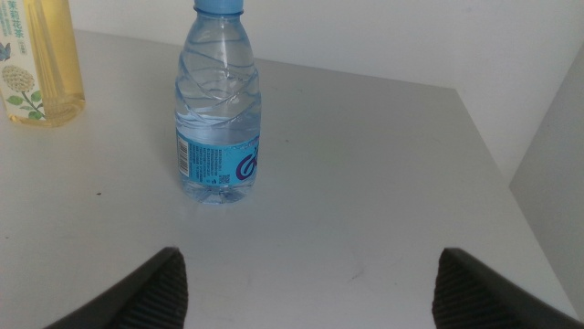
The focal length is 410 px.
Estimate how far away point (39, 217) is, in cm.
30.7
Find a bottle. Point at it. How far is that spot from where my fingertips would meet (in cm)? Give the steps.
Where the fingertips would meet: at (311, 278), depth ≈ 11.9 cm
Bottle: at (217, 110), depth ≈ 29.7 cm
Ahead = object depth - fingertip depth = 29.7 - 11.9 = 17.8 cm
Right of the fingertips ≈ -5.7 cm
Down from the fingertips ≈ -7.3 cm
Distance = sqrt(ahead^2 + right^2 + down^2) = sqrt(17.8^2 + (-5.7)^2 + (-7.3)^2) = 20.1 cm
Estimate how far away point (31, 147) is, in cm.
37.7
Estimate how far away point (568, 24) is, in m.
0.571
